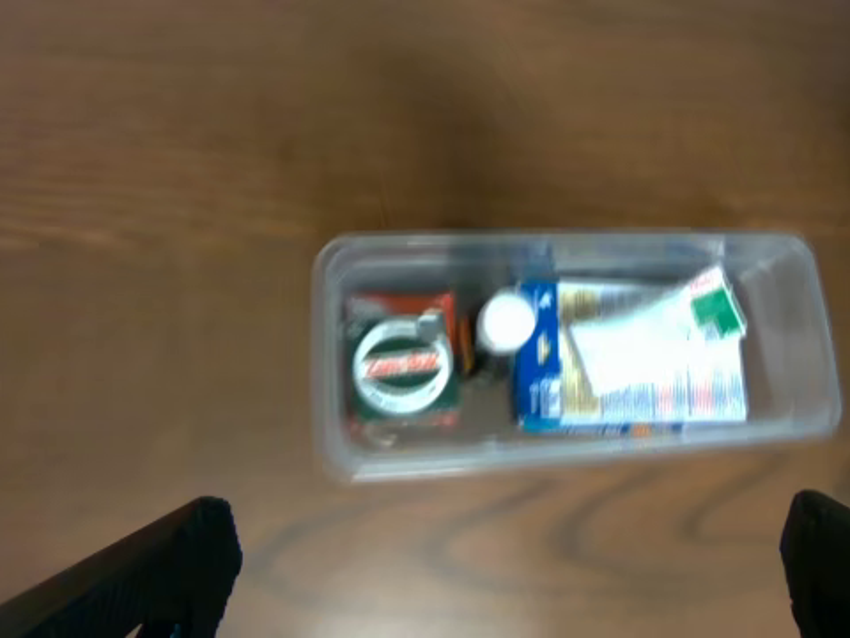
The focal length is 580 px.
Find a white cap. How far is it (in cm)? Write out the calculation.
Position in the image: (505, 323)
Endpoints: (487, 351), (523, 296)
Apparent size = √((523 − 487)² + (351 − 296)²) = 66 px
Real size ≈ 3.8 cm
Distance from the camera = focal length × real size ÷ apparent size = 580 × 3.8 ÷ 66 = 33.4 cm
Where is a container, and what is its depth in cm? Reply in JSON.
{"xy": [794, 266], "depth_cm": 39.0}
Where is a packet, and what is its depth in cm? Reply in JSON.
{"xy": [643, 362], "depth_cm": 38.5}
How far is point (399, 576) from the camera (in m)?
0.384
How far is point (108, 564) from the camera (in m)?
0.069
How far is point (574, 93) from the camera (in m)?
0.485
